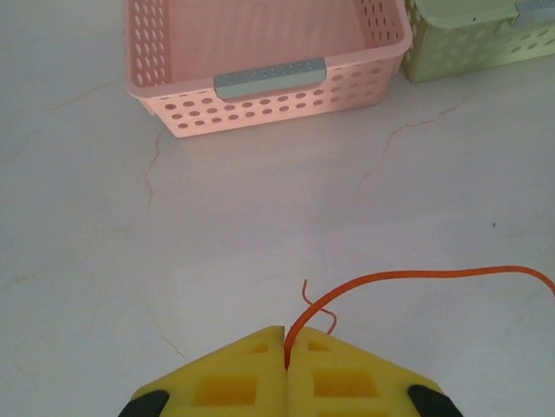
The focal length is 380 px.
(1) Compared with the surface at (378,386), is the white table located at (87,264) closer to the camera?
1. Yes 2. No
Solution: 2.
